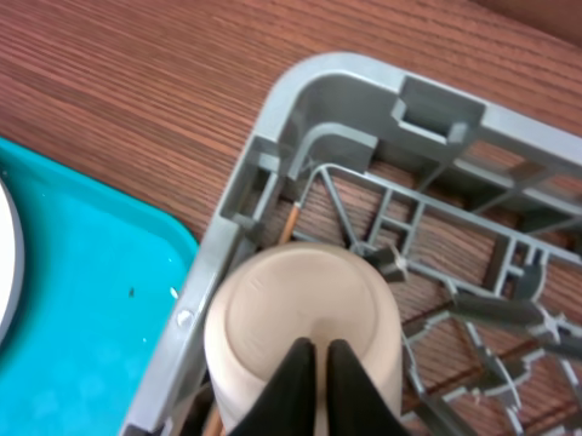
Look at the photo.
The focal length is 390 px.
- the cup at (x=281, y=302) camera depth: 111 mm.
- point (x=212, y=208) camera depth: 231 mm.
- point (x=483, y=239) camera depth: 218 mm.
